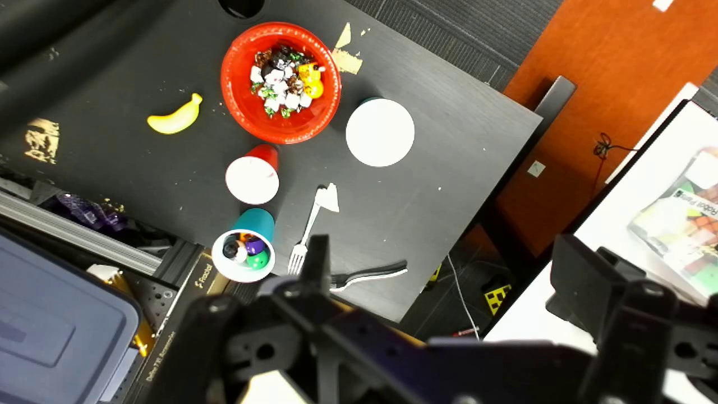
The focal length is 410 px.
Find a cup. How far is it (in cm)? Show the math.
Position in the image: (250, 177)
Opposite edges: (251, 150), (253, 204)
Size in pixels = √((253 - 251)² + (204 - 150)²) = 54 px
Actual size ≈ 8.7 cm
Depth = focal length × actual size / size in pixels = 410 × 8.7 / 54 = 66.1 cm
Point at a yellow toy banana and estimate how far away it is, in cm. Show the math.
Position in the image: (168, 124)
Opposite edges: (154, 129), (198, 105)
Size in pixels = √((198 - 154)² + (129 - 105)²) = 50 px
Actual size ≈ 8.3 cm
Depth = focal length × actual size / size in pixels = 410 × 8.3 / 50 = 68.1 cm
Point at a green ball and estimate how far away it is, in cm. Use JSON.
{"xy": [258, 260], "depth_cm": 68.7}
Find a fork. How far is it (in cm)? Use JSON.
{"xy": [295, 250], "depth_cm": 79.3}
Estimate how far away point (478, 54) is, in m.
1.436
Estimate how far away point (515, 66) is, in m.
1.456
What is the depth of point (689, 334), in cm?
11.1
